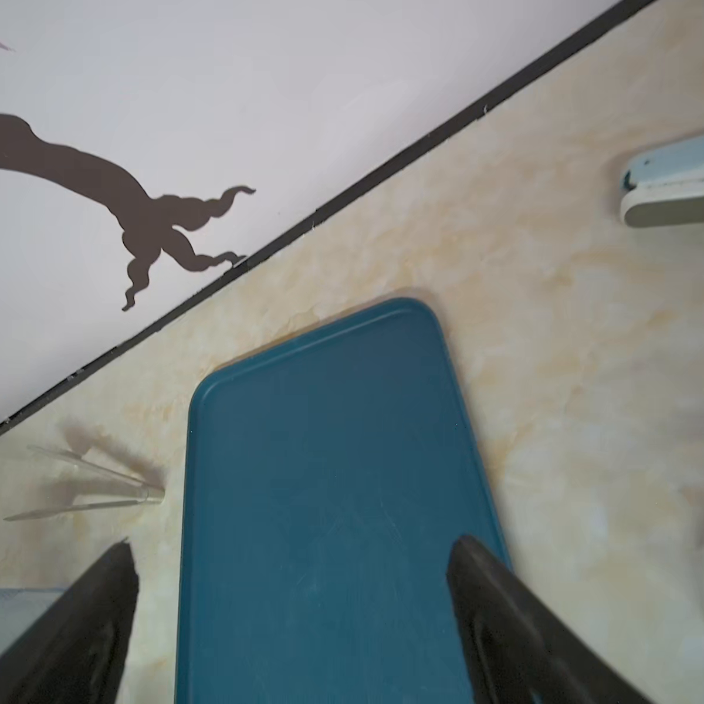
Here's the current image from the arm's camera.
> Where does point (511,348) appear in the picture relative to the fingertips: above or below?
Above
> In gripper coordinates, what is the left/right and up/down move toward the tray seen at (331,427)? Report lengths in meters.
Right 0.029 m and down 0.127 m
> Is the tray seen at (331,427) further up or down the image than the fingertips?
Up
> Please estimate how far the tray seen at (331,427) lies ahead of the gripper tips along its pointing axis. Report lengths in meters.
0.210 m
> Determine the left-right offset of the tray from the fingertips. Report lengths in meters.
Right 0.029 m
